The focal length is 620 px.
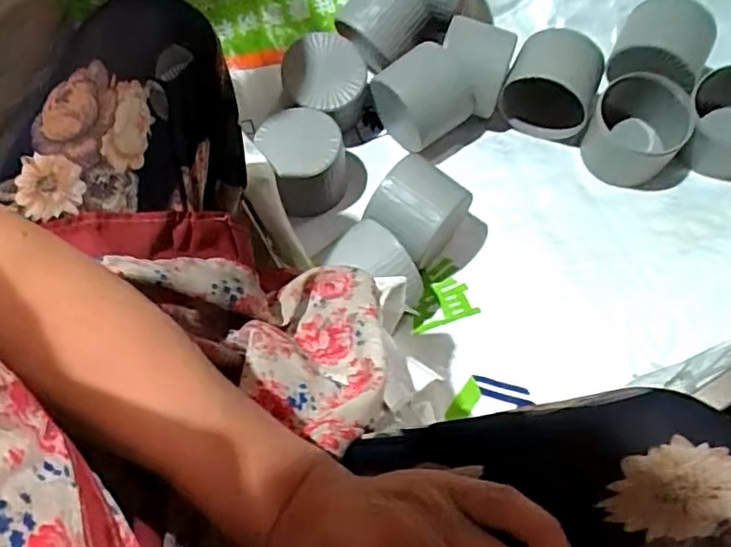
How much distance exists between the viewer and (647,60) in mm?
728

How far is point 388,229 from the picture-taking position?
2.127 feet

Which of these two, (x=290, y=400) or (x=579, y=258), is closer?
(x=290, y=400)

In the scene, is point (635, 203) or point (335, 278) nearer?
point (335, 278)

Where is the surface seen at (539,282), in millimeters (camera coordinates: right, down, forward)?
(197, 11, 698)

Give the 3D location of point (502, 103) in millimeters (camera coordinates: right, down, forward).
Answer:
(168, -208, 758)

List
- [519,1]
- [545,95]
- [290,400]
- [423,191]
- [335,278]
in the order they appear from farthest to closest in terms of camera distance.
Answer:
1. [519,1]
2. [545,95]
3. [423,191]
4. [335,278]
5. [290,400]

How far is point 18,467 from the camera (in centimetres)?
19.3

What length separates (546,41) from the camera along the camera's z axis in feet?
2.426

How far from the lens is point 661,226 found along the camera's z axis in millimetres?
737

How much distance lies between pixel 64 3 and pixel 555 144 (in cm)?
63.5

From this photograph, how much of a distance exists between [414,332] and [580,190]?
0.886 feet

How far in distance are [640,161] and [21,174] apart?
2.187ft

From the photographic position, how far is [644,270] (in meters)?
0.714

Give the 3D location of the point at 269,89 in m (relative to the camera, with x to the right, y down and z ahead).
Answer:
(-0.136, -0.260, 0.874)

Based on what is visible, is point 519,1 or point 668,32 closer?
point 668,32

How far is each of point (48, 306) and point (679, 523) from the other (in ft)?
0.878

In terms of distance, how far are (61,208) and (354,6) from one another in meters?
0.478

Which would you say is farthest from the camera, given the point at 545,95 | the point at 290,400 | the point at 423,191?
the point at 545,95

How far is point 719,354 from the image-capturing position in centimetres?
55.1

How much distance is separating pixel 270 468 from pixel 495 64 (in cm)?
60.3

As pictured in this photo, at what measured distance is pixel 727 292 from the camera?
699 mm

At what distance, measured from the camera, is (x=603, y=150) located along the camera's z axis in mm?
757
